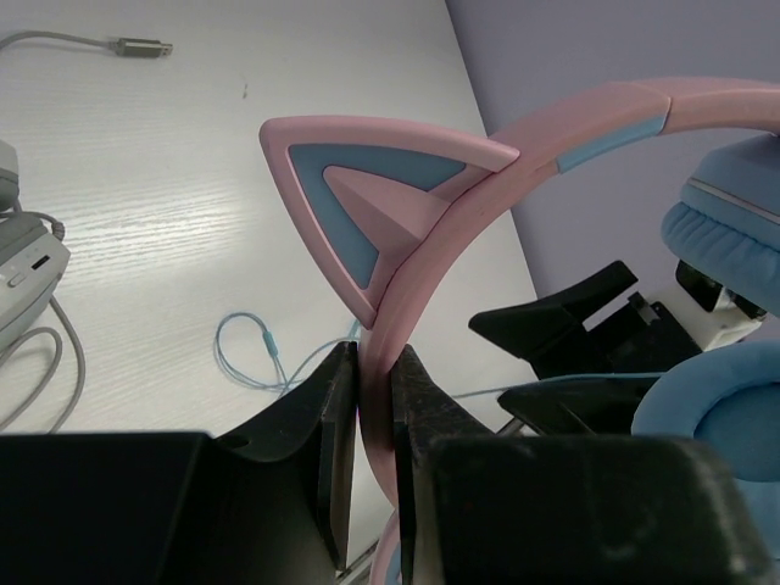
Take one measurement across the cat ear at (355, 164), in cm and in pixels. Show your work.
Physical span ≈ 3.6 cm
Endpoints: (300, 117), (430, 229)
Span in the image = sqrt((430 - 300)^2 + (229 - 117)^2) = 172 px
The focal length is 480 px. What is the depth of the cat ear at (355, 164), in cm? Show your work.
Depth = focal length * physical span / span in the image = 480 * 3.6 / 172 = 10.0 cm
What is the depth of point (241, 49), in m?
0.516
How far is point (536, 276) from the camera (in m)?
0.847
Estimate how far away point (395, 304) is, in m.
0.114
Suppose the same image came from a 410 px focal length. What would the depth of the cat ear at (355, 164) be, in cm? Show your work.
Depth = focal length * physical span / span in the image = 410 * 3.6 / 172 = 8.6 cm
